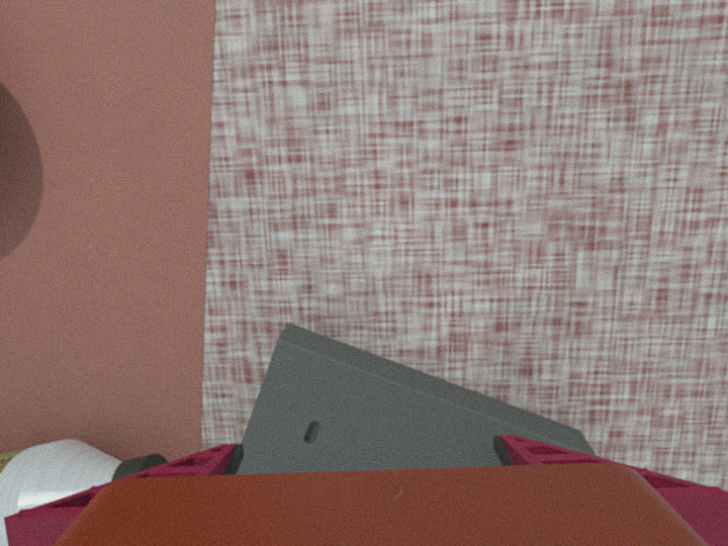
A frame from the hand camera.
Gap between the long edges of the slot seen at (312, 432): 0.5 centimeters
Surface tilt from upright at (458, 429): 90 deg
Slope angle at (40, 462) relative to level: 79 deg
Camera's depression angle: 75 deg
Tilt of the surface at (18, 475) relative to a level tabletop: 65 deg
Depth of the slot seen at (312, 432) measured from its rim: 0.3 centimeters
